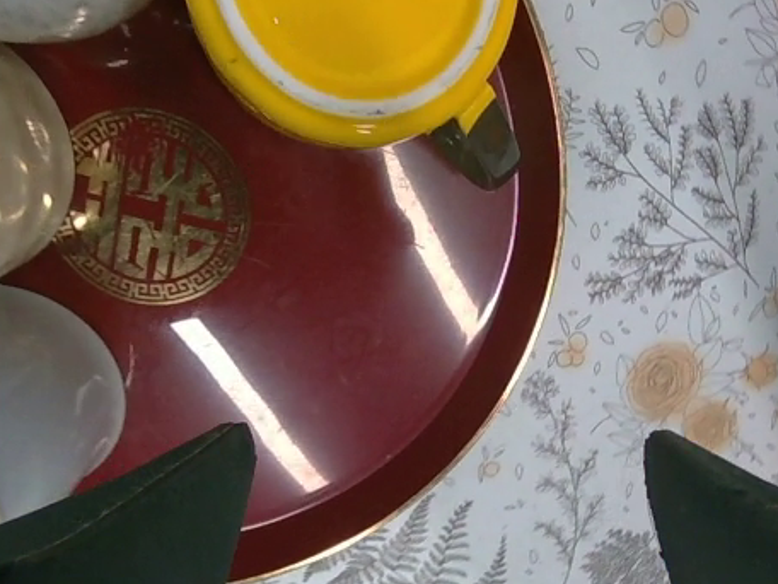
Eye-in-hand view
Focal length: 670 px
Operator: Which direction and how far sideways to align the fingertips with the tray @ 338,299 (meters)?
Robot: 0.045 meters to the left.
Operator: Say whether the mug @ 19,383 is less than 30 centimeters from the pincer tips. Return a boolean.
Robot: True
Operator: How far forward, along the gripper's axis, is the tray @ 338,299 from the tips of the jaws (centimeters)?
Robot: About 11.0 centimeters.
